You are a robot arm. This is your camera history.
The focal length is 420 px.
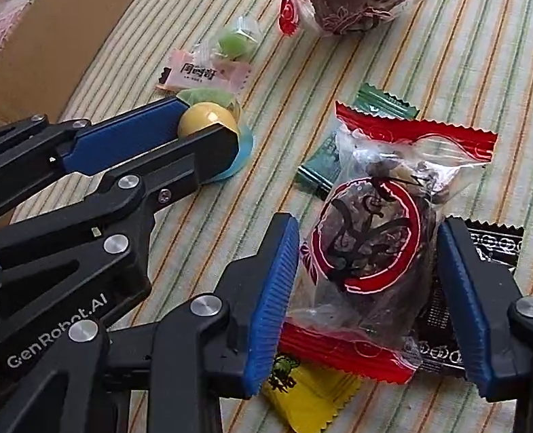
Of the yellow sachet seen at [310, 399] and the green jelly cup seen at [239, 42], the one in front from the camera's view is the yellow sachet.
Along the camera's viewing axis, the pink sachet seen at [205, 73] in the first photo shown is 7.4 inches out.
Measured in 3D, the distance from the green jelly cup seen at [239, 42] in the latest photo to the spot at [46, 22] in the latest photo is 4.6 inches.
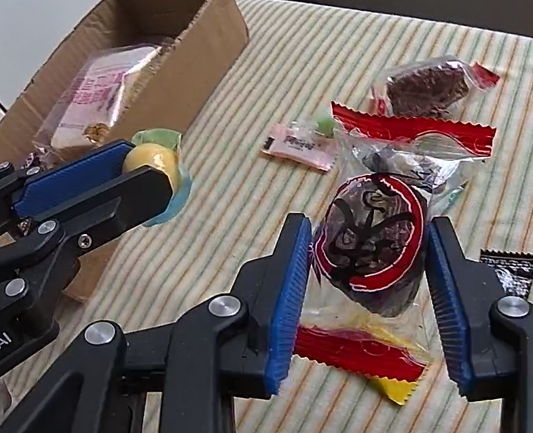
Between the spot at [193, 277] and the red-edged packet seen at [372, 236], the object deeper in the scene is the spot at [193, 277].
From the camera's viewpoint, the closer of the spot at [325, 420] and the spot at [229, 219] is the spot at [325, 420].
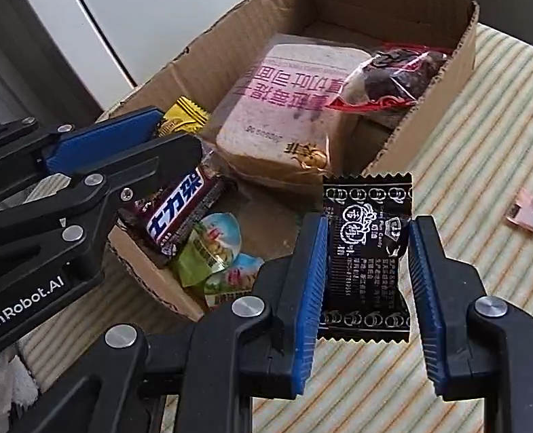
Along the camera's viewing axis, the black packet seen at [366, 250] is 4.8 inches out.
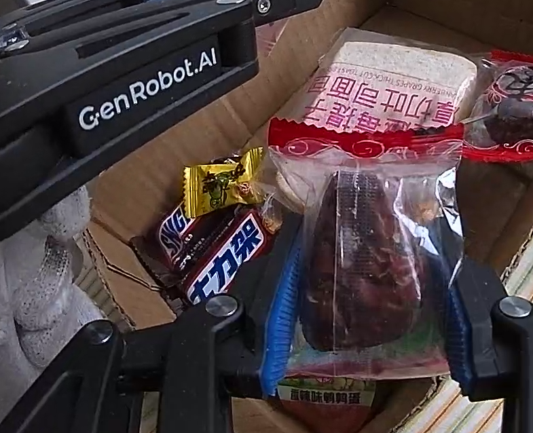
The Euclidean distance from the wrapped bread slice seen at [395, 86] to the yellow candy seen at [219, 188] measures 4.0 inches.
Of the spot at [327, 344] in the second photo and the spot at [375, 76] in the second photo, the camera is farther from the spot at [375, 76] in the second photo.
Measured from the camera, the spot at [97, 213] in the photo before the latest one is 5.0 inches away.
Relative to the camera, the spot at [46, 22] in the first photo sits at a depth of 7.6 inches.
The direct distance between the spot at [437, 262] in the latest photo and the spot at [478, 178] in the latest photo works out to 5.2 inches.
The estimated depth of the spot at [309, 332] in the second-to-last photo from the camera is 3.5 inches.
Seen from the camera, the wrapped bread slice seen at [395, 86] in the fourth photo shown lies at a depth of 7.2 inches.
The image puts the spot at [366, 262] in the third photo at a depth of 4.7 inches.
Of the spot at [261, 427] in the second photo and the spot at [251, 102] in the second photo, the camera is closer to the spot at [261, 427] in the second photo.
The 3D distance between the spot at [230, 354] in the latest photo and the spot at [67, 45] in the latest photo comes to 2.6 inches.
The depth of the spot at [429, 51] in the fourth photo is 7.5 inches.
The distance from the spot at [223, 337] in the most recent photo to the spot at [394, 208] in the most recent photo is 1.8 inches.
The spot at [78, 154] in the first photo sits 6.0 inches from the camera.
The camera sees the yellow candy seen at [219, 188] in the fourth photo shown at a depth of 8.3 inches.
